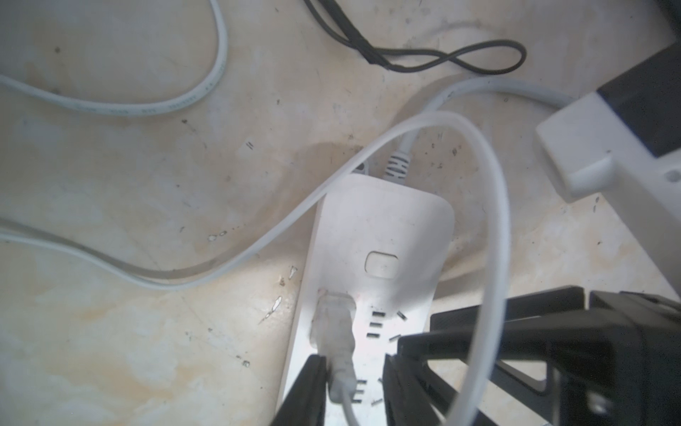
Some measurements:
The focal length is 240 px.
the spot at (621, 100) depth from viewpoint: 7.1 cm
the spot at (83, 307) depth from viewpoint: 12.1 cm
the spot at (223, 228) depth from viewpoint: 12.7 cm
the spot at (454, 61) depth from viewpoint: 13.4 cm
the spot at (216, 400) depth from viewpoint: 14.7 cm
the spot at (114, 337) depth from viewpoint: 12.7 cm
